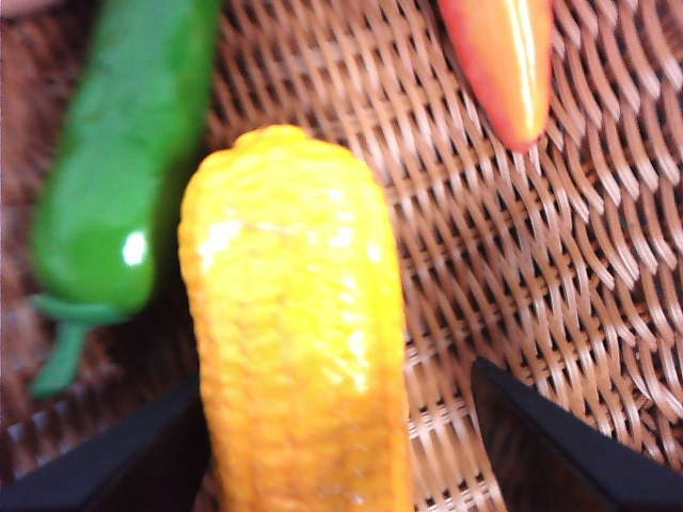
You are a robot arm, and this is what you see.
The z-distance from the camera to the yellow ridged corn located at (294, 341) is 9.2 centimetres.
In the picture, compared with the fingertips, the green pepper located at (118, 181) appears higher.
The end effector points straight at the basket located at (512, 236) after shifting 4.8 centimetres to the right and 2.6 centimetres up.
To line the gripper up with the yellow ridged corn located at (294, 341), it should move 1.2 centimetres to the left and 2.3 centimetres up.
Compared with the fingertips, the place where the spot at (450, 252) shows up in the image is higher.
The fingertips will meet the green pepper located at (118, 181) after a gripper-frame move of 5.3 centimetres to the left, 4.8 centimetres up and 0.3 centimetres forward.
